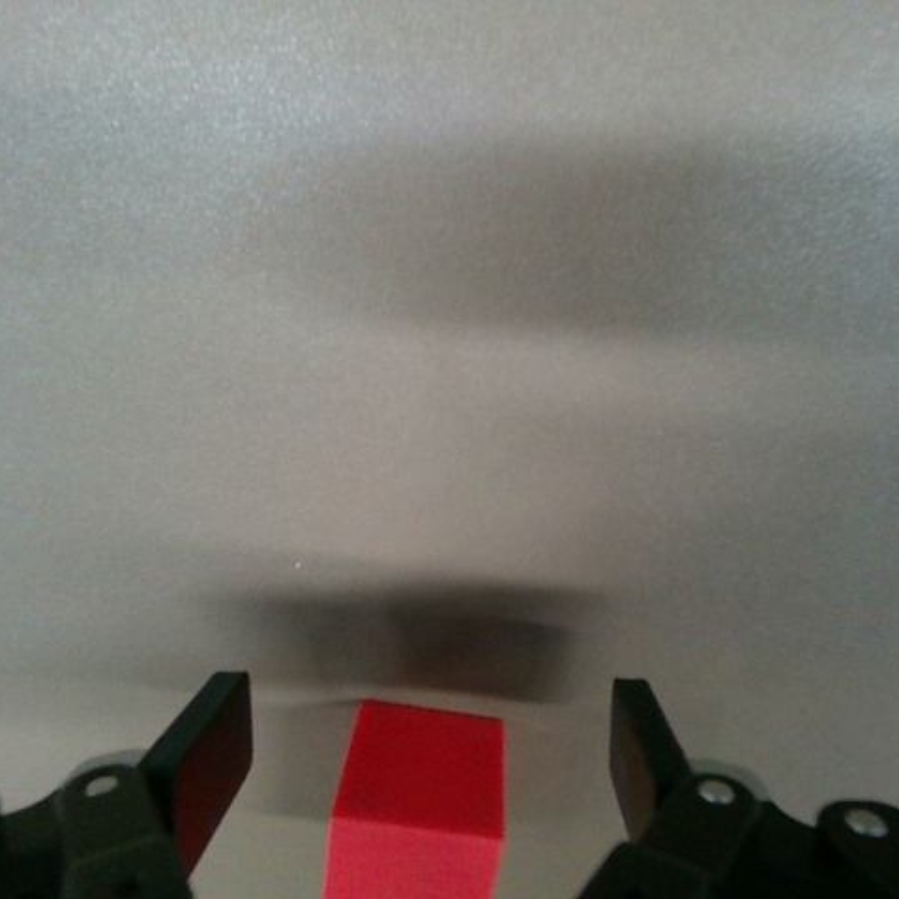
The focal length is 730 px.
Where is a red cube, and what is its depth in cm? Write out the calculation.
Position in the image: (422, 798)
Edge pixels: (335, 798), (504, 809)
Apparent size = √((504 - 335)² + (809 - 798)²) = 169 px
Real size ≈ 3.5 cm
Depth = focal length × real size / apparent size = 730 × 3.5 / 169 = 15.1 cm
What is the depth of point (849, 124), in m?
0.125
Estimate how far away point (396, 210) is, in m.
0.134
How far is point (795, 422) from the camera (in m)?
0.145
